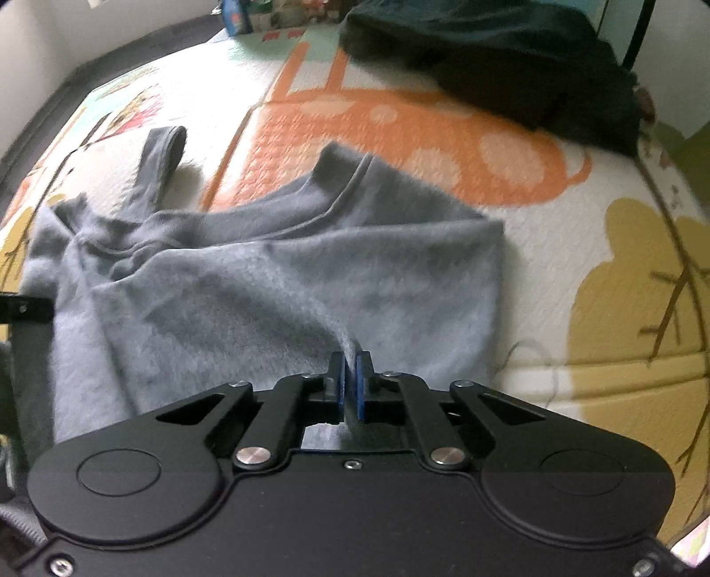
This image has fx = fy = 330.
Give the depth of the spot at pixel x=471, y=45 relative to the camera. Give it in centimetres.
around 26 cm
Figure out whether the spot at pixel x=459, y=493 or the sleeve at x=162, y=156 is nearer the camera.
the spot at pixel x=459, y=493
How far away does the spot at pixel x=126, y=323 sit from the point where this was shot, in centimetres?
around 18 cm
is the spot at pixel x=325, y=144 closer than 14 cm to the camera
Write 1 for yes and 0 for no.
0
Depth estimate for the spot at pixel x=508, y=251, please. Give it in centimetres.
around 22 cm
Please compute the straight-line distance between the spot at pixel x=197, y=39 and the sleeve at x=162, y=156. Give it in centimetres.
around 131 cm
